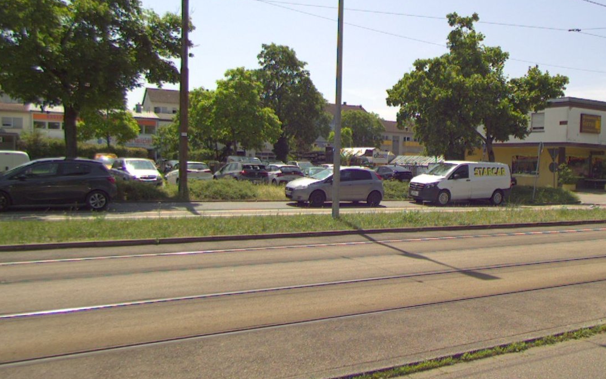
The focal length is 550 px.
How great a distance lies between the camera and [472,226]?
13.1 m

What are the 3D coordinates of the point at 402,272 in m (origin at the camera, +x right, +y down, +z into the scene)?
(1.42, 1.14, 7.68)

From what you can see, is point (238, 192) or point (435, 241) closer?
point (435, 241)

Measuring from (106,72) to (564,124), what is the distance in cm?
3391

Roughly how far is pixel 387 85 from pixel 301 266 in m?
22.1

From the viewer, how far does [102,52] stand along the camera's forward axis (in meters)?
18.7

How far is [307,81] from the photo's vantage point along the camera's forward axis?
193 feet

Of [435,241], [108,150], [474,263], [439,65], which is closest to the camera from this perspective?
[474,263]

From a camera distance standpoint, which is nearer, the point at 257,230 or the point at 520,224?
the point at 257,230

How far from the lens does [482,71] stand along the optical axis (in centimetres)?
2892

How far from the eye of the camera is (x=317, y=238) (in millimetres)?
10787

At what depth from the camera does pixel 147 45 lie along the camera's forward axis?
20505 millimetres

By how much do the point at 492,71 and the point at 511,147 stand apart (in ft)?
69.4

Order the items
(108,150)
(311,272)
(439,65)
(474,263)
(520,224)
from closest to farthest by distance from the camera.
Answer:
(311,272)
(474,263)
(520,224)
(439,65)
(108,150)

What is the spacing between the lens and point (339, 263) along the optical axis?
808 centimetres

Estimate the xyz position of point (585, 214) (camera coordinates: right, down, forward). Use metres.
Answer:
(8.43, 0.73, 15.53)

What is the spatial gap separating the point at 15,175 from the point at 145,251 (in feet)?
30.8

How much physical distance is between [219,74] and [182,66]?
28845 millimetres

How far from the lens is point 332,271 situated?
756cm

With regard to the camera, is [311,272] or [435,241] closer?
[311,272]

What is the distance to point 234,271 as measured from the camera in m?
7.48

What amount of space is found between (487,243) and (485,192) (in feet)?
48.6

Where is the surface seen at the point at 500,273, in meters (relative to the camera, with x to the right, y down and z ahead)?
(2.78, 1.15, 7.47)
